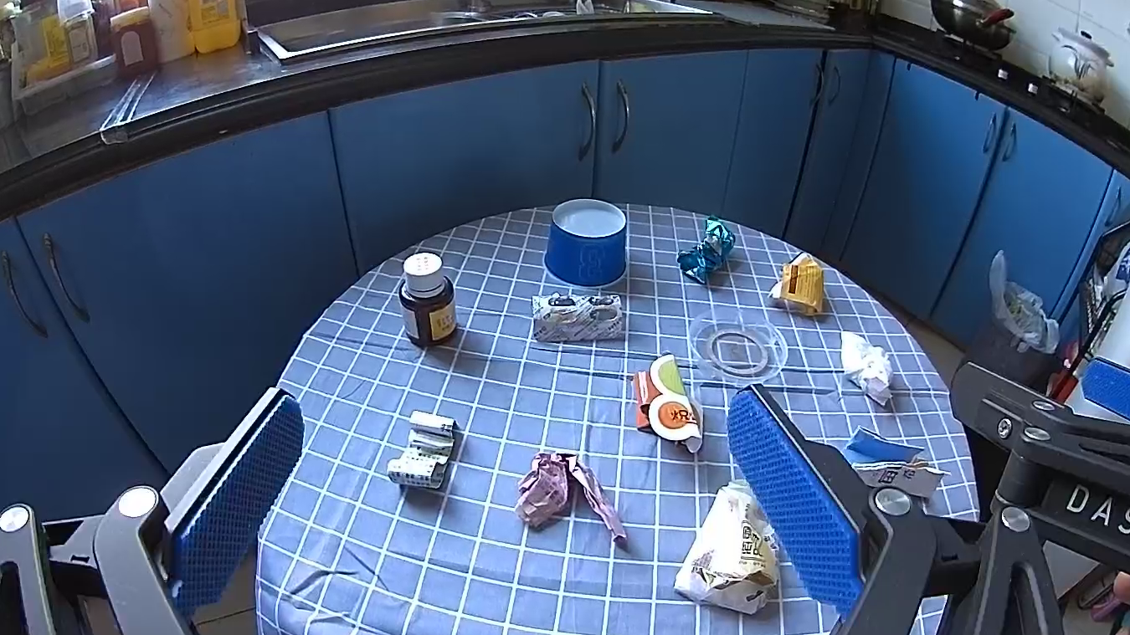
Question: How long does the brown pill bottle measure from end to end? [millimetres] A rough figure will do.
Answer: Looks like 74 mm.

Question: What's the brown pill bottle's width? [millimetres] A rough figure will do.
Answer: 43 mm, roughly.

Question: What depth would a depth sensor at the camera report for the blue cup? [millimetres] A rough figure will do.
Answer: Around 464 mm.

